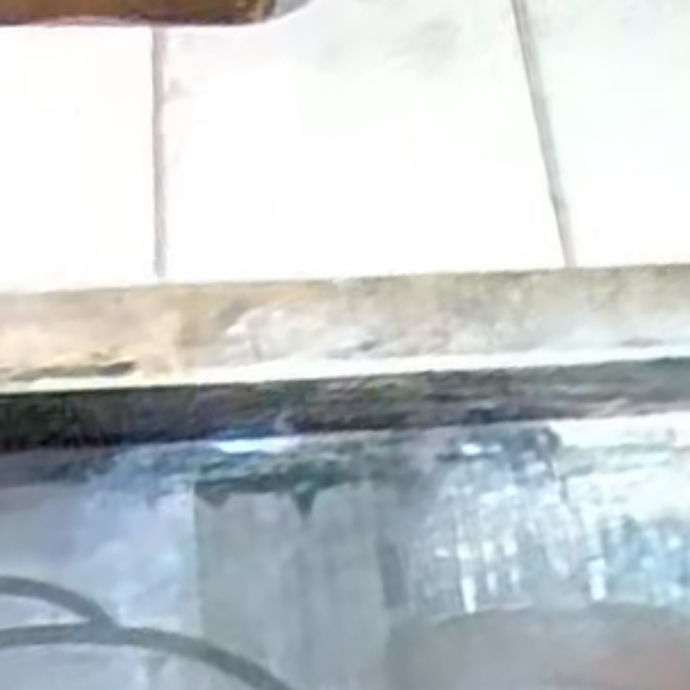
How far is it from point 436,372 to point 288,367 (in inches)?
1.88

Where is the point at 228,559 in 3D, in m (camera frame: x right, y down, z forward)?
(-0.037, 0.068, 0.495)

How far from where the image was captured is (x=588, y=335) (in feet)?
1.646

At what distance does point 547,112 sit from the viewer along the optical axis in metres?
1.612

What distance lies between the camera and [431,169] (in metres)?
1.676

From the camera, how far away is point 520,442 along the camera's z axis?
521 millimetres

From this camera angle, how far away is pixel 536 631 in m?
0.490

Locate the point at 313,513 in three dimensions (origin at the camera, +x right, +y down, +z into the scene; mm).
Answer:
(-10, 54, 502)

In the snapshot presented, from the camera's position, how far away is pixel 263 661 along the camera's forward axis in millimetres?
479

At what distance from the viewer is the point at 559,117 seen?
1.620 metres

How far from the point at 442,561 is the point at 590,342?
3.37 inches

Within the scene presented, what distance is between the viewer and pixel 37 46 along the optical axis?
1646mm

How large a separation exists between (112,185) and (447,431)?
1155mm

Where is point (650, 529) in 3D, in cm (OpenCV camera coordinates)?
(10.1, 6.0, 50.9)

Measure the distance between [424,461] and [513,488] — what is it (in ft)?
0.101

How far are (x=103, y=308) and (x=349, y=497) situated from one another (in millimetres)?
102

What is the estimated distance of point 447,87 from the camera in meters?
1.625
